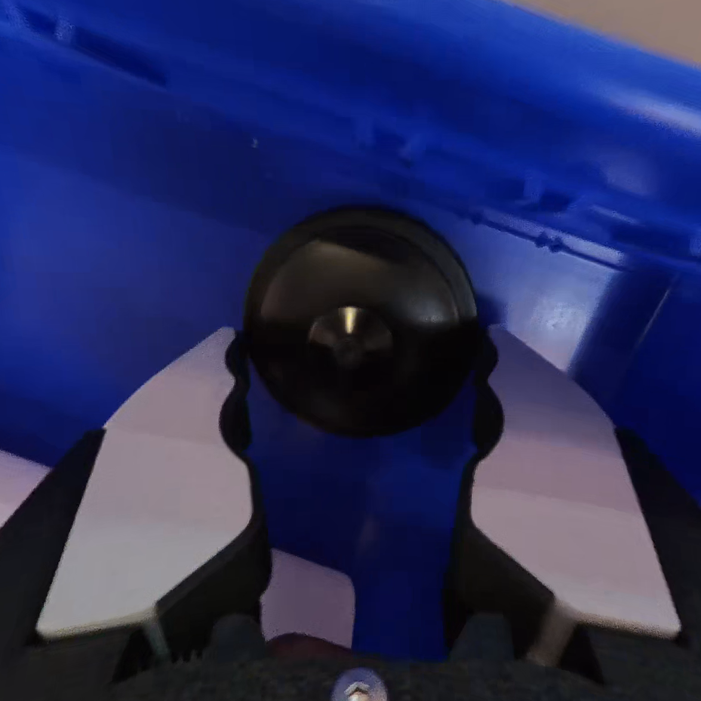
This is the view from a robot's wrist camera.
i need the depth for the spot at pixel column 202, row 604
(in inches) 2.6 inches
Which is the closer of the two, the spot at pixel column 123, row 543 or the spot at pixel column 382, row 333? The spot at pixel column 123, row 543
When you look at this photo, can you tell me which of the two, the spot at pixel column 338, row 648 or the spot at pixel column 518, row 476, is positioned farther away from the camera that took it? The spot at pixel column 338, row 648
Along the viewing direction, how far away is the spot at pixel column 22, row 566 in inches? 2.6 inches
Please tell me the depth of the spot at pixel column 460, row 334 as seen from the camera. (in inches) 4.9 inches
